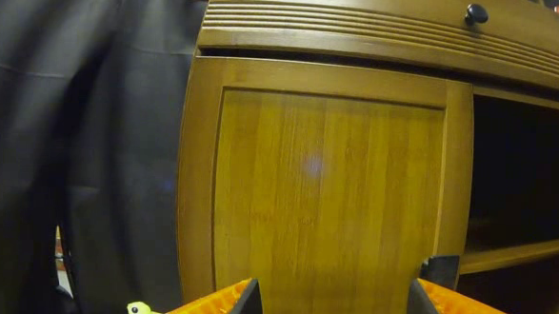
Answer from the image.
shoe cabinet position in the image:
x=395, y=17
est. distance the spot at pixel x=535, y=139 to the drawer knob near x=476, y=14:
333 millimetres
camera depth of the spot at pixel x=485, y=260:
244 millimetres
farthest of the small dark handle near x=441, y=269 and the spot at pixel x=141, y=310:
the spot at pixel x=141, y=310
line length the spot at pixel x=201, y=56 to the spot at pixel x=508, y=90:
306 millimetres
